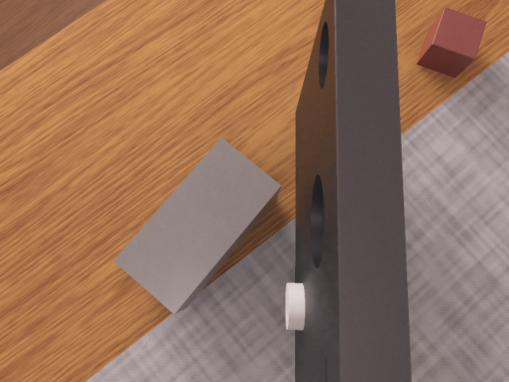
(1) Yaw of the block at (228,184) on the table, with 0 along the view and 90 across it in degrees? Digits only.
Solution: 39
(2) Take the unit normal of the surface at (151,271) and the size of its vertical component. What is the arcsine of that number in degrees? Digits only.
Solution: 90
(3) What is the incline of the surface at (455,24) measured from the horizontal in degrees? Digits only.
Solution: 0
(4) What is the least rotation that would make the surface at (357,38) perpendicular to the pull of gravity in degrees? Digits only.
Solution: 0
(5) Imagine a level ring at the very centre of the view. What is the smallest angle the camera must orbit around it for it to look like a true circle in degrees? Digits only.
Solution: 11
